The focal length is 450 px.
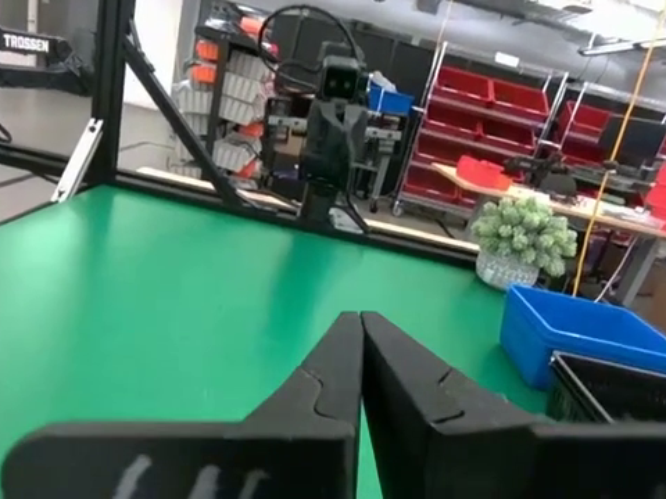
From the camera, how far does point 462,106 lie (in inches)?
158.32

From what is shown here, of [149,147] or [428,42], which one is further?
[428,42]

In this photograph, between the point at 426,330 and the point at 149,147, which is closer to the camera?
the point at 426,330

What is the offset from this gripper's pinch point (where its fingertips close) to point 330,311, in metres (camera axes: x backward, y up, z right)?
(-0.395, -0.049, -0.009)

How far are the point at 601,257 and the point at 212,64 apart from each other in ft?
10.387

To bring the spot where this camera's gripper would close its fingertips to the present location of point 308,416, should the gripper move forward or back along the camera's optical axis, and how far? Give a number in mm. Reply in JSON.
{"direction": "back", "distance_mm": 51}

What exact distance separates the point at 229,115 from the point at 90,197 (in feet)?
6.980

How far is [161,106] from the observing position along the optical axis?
0.682 metres

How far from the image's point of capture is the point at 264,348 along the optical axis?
15.82 inches

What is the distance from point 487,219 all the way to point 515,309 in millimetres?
239

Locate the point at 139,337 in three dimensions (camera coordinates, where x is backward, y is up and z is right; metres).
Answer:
(-0.367, -0.073, -0.161)

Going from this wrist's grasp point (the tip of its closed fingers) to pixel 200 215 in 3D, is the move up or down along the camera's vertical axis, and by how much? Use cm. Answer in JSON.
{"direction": "up", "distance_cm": 7.2}

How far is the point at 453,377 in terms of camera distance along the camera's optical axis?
0.071 metres

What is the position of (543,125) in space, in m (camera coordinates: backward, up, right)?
(-4.064, 1.095, 1.850)

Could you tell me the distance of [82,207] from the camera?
60.2cm

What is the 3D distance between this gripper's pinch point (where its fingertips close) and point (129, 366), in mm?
281

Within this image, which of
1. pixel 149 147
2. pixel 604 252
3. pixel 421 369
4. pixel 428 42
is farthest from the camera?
pixel 428 42

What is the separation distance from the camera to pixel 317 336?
44.4 cm

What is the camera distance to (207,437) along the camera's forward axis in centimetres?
3.5

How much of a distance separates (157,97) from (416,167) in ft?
12.871

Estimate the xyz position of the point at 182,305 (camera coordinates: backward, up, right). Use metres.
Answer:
(-0.431, -0.055, -0.146)

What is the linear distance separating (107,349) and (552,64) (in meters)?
4.855

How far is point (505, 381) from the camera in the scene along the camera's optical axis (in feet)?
1.502

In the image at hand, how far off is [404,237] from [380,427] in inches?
29.03

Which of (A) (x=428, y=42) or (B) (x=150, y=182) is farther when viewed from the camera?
(A) (x=428, y=42)

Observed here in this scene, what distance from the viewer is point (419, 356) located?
3.12 inches

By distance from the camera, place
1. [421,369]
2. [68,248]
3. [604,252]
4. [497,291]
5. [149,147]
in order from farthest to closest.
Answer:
[604,252], [149,147], [497,291], [68,248], [421,369]
